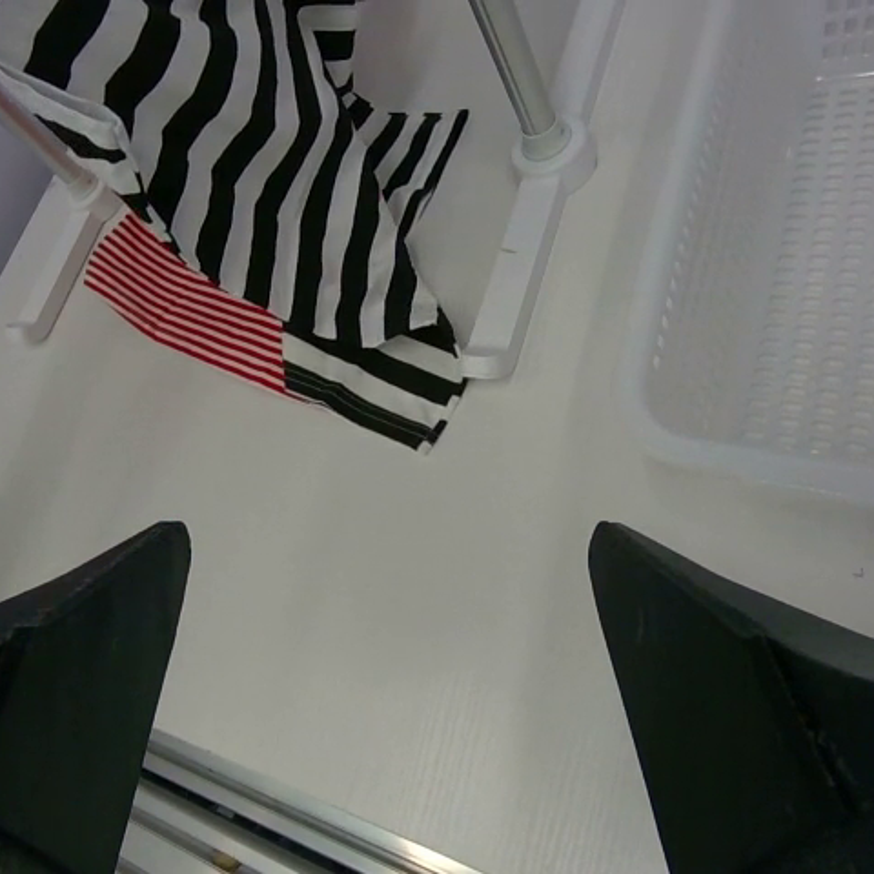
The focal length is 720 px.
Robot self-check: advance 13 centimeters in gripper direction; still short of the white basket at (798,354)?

yes

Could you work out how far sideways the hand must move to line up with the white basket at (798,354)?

Roughly 226 millimeters right.

